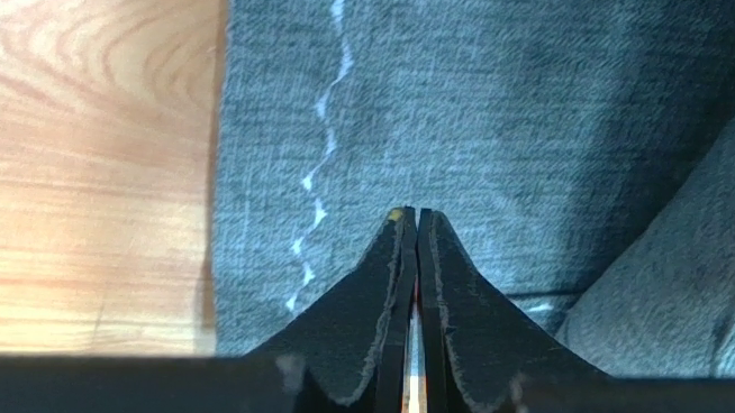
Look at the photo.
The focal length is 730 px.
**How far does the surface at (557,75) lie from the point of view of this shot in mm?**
In this image, the depth of the surface at (557,75) is roughly 164 mm.

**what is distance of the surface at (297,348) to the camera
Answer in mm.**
The distance from the camera to the surface at (297,348) comes out to 82 mm.

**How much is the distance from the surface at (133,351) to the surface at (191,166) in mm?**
The estimated distance from the surface at (191,166) to the surface at (133,351) is 60 mm.

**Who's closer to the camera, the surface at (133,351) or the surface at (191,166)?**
Between the surface at (133,351) and the surface at (191,166), the one more in the foreground is the surface at (191,166).

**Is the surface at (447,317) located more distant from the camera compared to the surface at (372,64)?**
no

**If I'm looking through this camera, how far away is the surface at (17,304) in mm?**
The distance from the camera to the surface at (17,304) is 175 mm.

